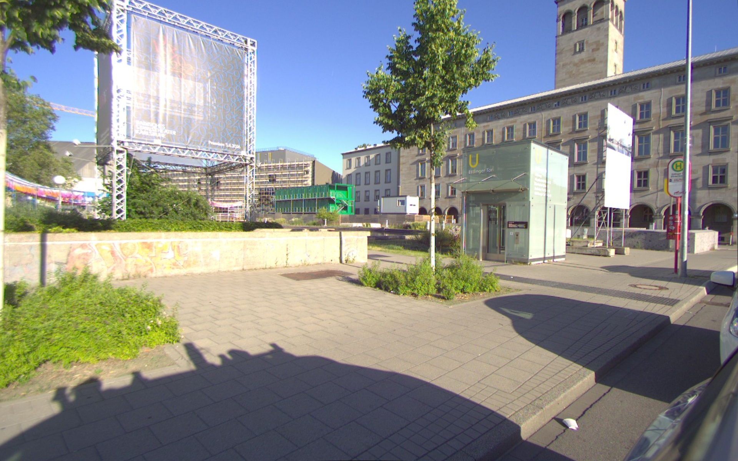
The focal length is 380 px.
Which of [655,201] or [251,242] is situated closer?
[251,242]

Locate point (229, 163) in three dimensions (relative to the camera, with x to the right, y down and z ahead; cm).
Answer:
(-664, -296, 1878)

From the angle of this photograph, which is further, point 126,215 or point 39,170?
point 39,170

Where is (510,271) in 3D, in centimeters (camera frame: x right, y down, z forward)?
(410, 123, 1070)

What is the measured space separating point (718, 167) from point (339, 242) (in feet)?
187

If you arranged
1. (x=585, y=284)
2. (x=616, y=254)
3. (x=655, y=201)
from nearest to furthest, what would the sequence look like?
(x=585, y=284)
(x=616, y=254)
(x=655, y=201)

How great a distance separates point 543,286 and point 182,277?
790 centimetres

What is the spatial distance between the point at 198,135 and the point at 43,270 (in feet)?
29.8

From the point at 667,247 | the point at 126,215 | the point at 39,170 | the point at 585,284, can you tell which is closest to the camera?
the point at 585,284

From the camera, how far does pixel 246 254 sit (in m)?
9.52

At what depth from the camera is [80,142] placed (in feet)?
43.8

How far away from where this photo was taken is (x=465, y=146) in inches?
596

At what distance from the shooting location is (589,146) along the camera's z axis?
5233cm

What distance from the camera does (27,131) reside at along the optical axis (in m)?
53.9

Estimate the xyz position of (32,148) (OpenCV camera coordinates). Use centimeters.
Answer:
(-4966, -1112, 5707)

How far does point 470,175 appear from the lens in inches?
591

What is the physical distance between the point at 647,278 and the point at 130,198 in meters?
17.3

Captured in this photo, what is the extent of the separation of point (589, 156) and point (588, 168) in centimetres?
161

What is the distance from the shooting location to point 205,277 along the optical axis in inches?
325

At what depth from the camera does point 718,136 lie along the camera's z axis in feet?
155

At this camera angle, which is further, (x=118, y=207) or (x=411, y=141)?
(x=118, y=207)

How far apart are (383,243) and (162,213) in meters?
10.3

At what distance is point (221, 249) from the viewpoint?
9.07m
